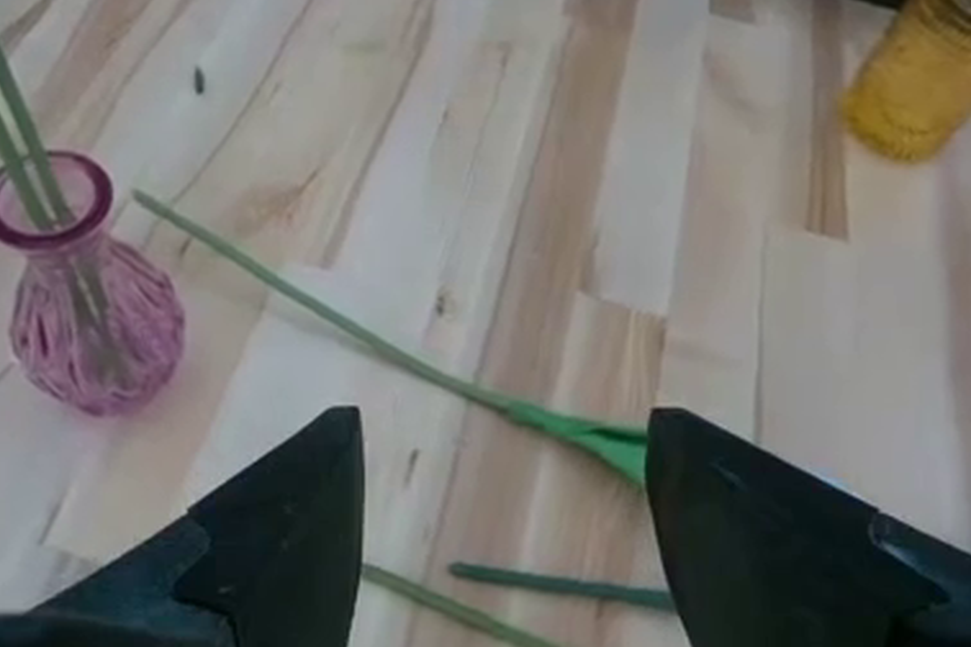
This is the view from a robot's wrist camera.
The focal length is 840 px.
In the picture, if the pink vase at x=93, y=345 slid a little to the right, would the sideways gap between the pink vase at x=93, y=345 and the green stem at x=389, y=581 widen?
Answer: no
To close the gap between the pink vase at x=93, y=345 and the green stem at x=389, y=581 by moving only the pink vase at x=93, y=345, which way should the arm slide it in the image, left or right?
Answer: right
